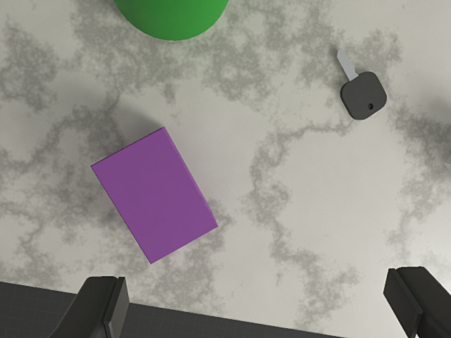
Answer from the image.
Query: In the wrist-mounted camera's picture, how far above or below the tool's aim does the key appear?
Result: Up: 24 millimetres
Query: The spot at pixel <398, 205>, left of the hand or right of it?
Result: Right
Query: how far is the key off the gripper centerline, left or right?
Result: Right: 79 millimetres
Query: Could you work out how far sideways the hand must move to line up with the block near <156, 194>?
Result: Left: 43 millimetres
Query: how far do the fingers have to go forward to get to the block near <156, 194>
Result: 80 millimetres
Query: the spot at pixel <442, 153> less than 430 millimetres from the end effector fingertips
Result: Yes
Query: Determine how far the end effector tips are from the spot at pixel <320, 191>.
Result: 139 millimetres
